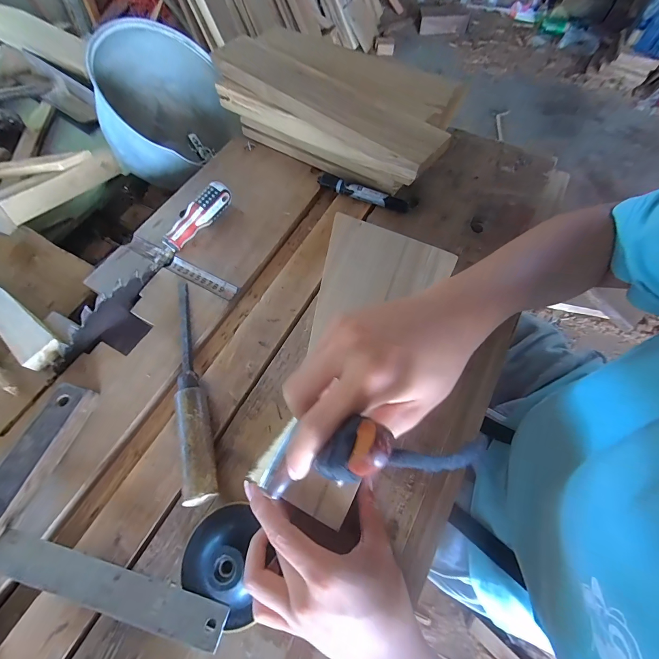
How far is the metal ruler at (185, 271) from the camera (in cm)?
42.4
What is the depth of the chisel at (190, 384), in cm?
33.9
